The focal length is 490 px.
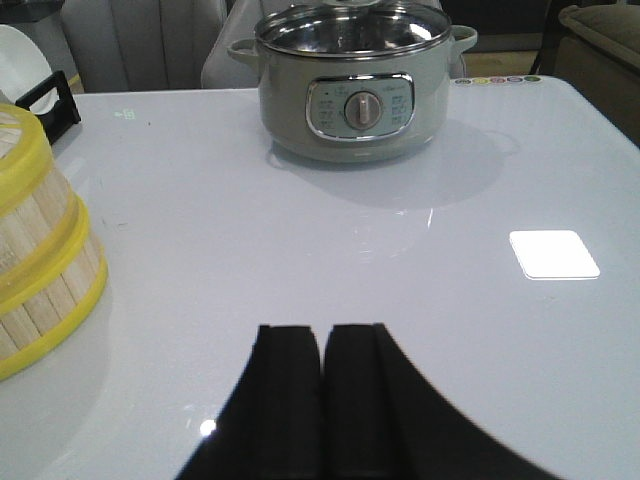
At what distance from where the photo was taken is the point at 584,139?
25.36 inches

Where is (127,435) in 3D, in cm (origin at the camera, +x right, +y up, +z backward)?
(-12.8, -14.0, -33.5)

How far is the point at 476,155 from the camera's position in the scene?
2.039 feet

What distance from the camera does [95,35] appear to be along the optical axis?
1.412 meters

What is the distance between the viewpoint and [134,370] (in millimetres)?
378

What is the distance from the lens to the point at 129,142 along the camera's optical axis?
0.699 meters

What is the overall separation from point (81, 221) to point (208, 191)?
175 millimetres

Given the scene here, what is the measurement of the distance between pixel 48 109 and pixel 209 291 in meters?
0.444

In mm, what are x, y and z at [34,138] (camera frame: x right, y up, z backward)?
(-214, 68, -377)

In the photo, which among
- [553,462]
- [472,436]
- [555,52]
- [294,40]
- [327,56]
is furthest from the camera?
[555,52]

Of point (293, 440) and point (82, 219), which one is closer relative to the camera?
point (293, 440)

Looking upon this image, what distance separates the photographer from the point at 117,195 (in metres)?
0.586

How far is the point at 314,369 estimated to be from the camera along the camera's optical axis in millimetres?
103

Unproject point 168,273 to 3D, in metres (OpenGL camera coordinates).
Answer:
(-0.140, -0.043, -0.467)

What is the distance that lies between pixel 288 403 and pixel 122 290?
400mm

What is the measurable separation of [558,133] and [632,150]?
88 mm

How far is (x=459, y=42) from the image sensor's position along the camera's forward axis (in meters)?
0.598

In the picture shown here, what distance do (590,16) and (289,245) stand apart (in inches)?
54.63

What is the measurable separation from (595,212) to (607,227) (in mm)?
27

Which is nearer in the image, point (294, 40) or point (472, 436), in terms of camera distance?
point (472, 436)

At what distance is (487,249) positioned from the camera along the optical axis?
462 millimetres

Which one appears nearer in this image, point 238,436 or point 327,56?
point 238,436

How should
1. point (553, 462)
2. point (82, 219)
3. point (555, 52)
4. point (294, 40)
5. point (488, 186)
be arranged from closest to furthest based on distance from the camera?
point (553, 462) → point (82, 219) → point (488, 186) → point (294, 40) → point (555, 52)
